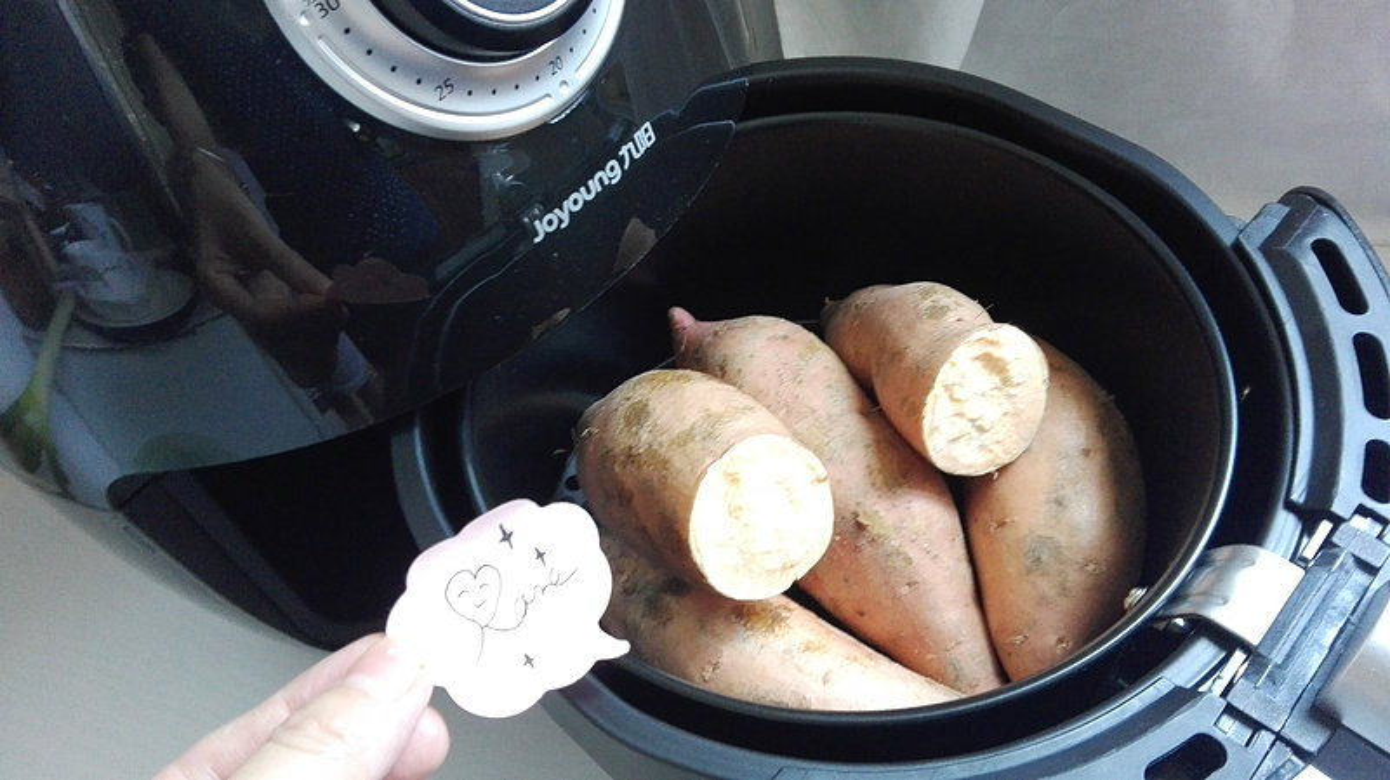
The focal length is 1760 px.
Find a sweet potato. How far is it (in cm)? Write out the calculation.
Position in the image: (871, 492)
Edge pixels: (742, 318), (982, 690)
Span in the image = √((982 - 742)² + (690 - 318)²) = 443 px
Physical span ≈ 11.2 cm
Depth = focal length · physical span / span in the image = 1760 · 11.2 / 443 = 44.5 cm
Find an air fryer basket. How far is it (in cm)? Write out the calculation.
Position in the image: (959, 230)
Edge pixels: (417, 431), (1265, 313)
Span in the image = √((1265 - 417)² + (431 - 313)²) = 856 px
Physical span ≈ 21.8 cm
Depth = focal length · physical span / span in the image = 1760 · 21.8 / 856 = 44.8 cm
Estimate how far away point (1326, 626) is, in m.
0.364
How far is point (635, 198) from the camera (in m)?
0.386
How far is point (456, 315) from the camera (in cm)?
36.9
